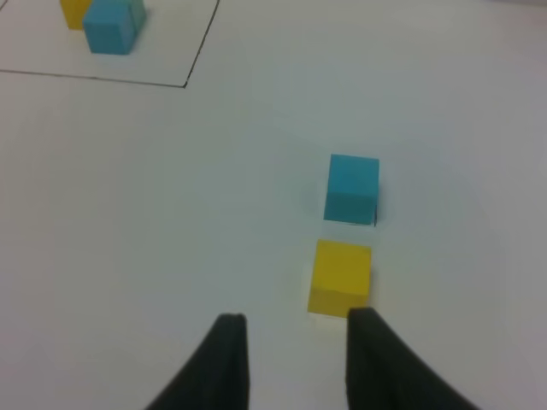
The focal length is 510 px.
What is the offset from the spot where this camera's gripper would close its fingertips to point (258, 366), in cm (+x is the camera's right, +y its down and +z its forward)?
(-1.4, 7.9, 24.1)

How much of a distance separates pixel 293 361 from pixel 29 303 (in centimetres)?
20.5

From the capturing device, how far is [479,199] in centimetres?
45.2

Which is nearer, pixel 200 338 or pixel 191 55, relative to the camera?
pixel 200 338

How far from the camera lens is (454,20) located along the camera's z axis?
62.8 centimetres

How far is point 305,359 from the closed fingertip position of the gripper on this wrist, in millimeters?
256

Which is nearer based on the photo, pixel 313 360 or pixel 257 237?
pixel 313 360

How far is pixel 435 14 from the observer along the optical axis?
637 millimetres

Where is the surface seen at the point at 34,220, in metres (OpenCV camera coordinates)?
(-0.203, 0.011, 0.446)

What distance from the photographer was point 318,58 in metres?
0.587

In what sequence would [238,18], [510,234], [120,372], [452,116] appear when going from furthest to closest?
[238,18] → [452,116] → [510,234] → [120,372]

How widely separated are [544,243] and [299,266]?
19.9 centimetres

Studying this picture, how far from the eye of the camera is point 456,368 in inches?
14.06

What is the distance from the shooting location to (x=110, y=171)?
1.578 ft

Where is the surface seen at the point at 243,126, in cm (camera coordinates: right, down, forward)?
(-2.9, -8.2, 51.7)

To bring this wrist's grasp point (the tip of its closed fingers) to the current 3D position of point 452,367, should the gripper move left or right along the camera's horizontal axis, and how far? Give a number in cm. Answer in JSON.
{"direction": "right", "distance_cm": 12.0}

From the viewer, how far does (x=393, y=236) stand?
1.407ft

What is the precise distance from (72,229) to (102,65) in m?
0.230

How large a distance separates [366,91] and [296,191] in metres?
0.159

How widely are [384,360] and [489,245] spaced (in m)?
0.364

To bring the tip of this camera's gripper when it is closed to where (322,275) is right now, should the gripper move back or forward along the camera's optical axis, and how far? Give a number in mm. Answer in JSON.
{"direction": "forward", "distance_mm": 244}

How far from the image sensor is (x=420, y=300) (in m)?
0.391

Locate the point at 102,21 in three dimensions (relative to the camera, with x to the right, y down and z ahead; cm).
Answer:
(-18.0, -19.8, 55.2)

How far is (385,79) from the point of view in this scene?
1.835 ft

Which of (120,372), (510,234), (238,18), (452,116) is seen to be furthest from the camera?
(238,18)

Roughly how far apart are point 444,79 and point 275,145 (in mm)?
207
